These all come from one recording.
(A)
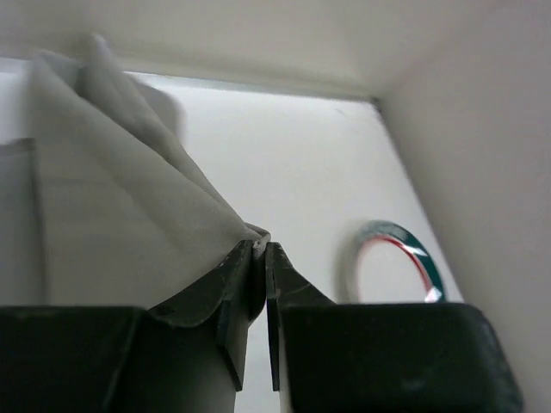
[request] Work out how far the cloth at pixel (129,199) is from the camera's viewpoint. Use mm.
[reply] 325 millimeters
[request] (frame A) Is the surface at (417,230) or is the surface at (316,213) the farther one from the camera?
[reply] the surface at (417,230)
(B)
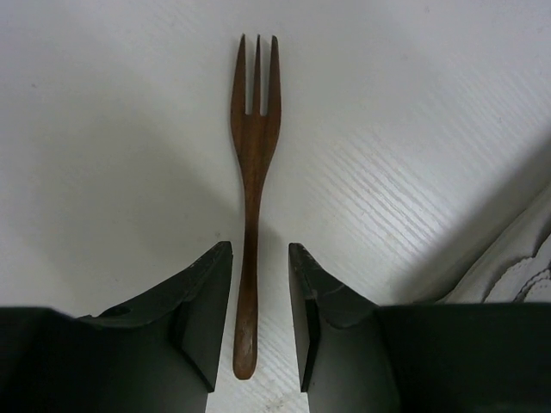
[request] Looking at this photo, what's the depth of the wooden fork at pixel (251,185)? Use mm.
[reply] 156 millimeters
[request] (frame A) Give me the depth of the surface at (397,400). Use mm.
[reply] 29 millimeters
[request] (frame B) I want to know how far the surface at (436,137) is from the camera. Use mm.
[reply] 162 millimeters
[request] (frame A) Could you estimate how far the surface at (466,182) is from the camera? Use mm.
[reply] 569 millimeters
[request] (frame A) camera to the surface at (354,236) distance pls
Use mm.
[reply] 483 millimeters
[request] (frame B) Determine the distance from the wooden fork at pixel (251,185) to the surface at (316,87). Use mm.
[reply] 55 millimeters
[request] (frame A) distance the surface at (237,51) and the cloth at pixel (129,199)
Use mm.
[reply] 241 millimeters
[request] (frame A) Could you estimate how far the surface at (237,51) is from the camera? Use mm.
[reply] 435 millimeters
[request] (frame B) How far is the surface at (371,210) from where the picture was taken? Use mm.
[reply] 165 millimeters
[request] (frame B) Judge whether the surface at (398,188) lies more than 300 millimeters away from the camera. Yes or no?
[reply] no
